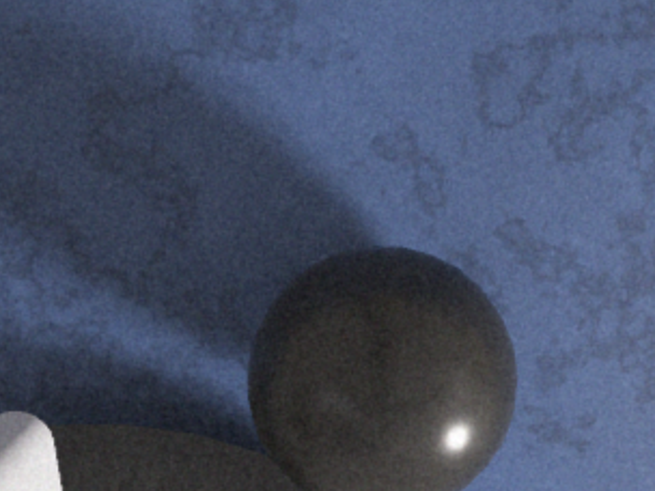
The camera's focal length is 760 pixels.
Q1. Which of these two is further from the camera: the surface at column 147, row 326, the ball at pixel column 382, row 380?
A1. surface at column 147, row 326

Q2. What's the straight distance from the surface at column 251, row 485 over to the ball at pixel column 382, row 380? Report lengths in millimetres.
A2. 82

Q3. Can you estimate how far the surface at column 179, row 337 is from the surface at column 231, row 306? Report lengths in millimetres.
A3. 18

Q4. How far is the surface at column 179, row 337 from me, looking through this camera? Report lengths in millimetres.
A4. 222

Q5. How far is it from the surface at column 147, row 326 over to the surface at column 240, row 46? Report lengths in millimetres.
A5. 81

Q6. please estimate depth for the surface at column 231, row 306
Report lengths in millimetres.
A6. 219

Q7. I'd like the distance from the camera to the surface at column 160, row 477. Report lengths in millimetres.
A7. 218

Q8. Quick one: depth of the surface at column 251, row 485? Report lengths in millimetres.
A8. 216

